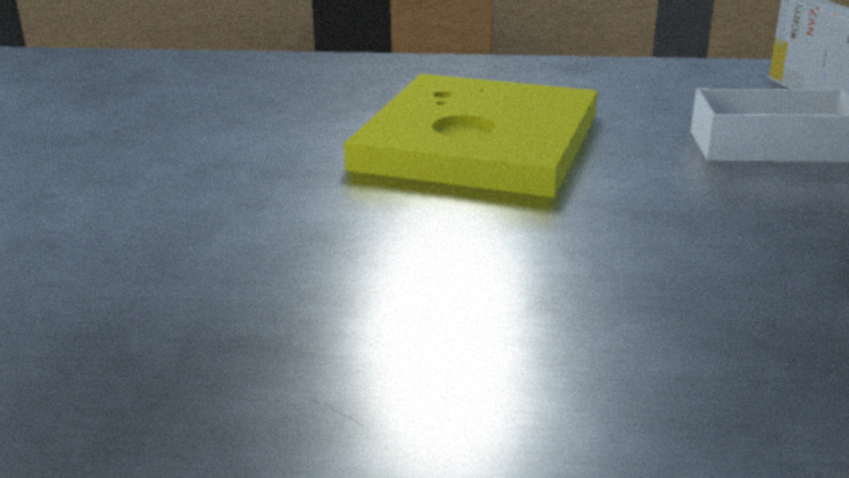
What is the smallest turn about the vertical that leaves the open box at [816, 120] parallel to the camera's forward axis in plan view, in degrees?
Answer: About 87°.
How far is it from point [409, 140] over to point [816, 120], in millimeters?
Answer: About 270 mm.
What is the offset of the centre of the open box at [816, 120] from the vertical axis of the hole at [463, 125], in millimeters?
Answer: About 217 mm.
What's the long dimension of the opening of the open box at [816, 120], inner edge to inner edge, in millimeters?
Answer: About 99 mm.
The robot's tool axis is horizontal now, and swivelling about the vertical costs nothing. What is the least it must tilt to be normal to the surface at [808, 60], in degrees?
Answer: About 0°.
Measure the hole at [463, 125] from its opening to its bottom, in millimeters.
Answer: About 7 mm.
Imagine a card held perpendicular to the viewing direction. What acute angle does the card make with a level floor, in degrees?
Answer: About 63°.
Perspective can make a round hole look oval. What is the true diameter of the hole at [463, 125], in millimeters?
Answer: About 44 mm.
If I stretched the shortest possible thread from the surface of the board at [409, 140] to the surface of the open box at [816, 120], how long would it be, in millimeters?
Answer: About 72 mm.
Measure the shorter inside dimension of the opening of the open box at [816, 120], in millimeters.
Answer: About 51 mm.
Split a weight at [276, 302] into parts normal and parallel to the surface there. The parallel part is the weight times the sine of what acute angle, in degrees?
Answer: About 0°.
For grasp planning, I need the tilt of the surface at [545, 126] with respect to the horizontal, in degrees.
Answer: About 0°.
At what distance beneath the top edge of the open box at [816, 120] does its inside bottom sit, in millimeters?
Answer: About 31 mm.
